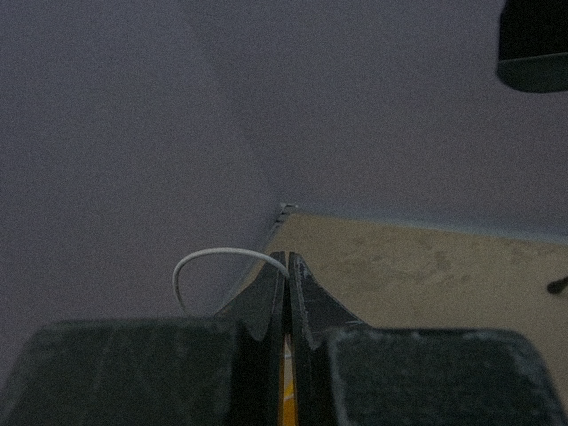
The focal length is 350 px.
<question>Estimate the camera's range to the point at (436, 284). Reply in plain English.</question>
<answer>It's 0.629 m away.</answer>
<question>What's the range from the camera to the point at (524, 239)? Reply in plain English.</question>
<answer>I'd say 0.626 m.</answer>
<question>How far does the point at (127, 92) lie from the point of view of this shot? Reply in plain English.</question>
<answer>0.604 m.</answer>
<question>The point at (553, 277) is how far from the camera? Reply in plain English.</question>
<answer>Looks like 0.560 m.</answer>
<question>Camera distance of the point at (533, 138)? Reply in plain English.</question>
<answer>I'd estimate 0.536 m.</answer>
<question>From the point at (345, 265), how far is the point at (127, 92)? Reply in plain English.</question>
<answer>About 0.527 m, straight-line.</answer>
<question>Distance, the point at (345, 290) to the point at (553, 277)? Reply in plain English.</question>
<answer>Somewhere around 0.347 m.</answer>
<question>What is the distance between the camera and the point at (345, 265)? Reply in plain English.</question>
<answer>It's about 0.735 m away.</answer>
